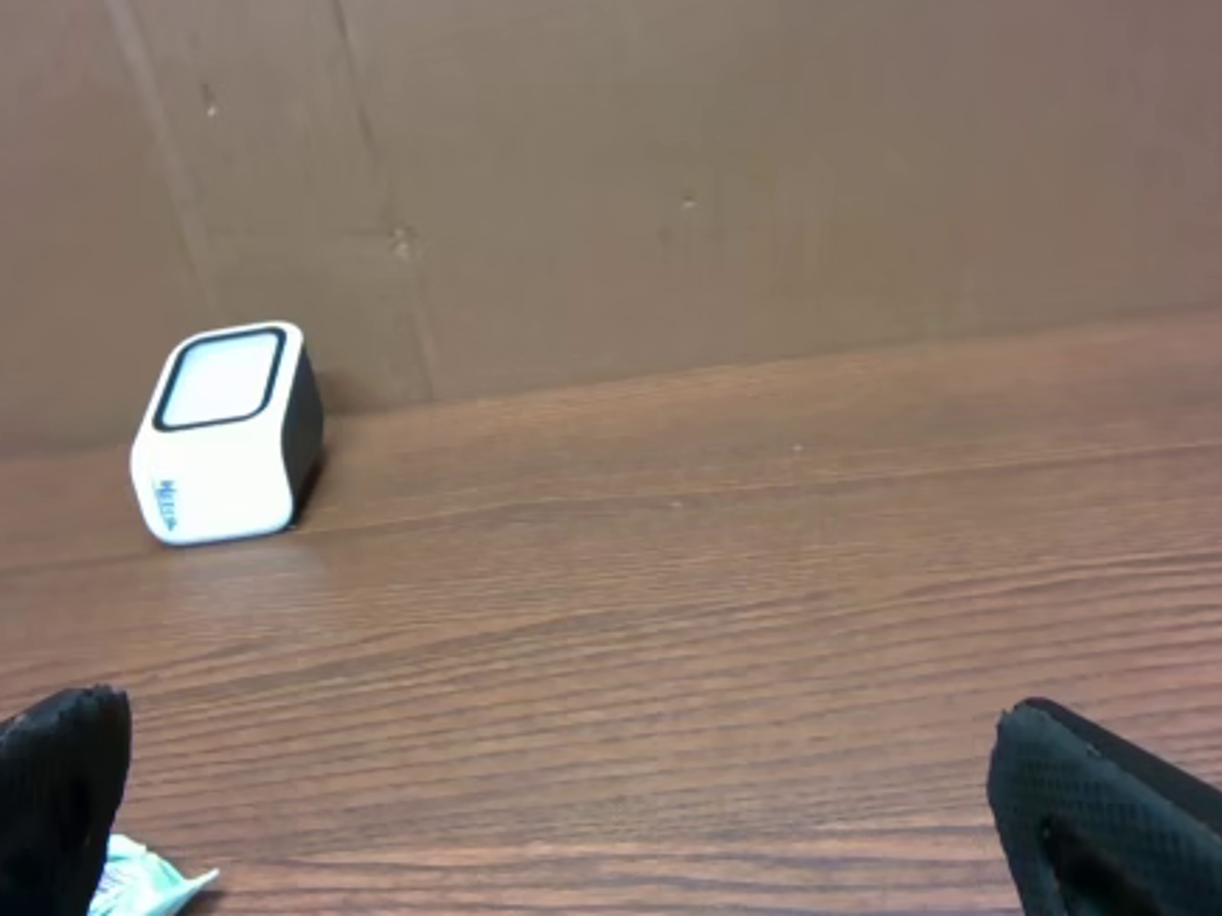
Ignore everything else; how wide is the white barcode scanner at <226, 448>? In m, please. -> I'd estimate 0.105 m.
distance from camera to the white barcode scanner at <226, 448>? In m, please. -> About 0.505 m.
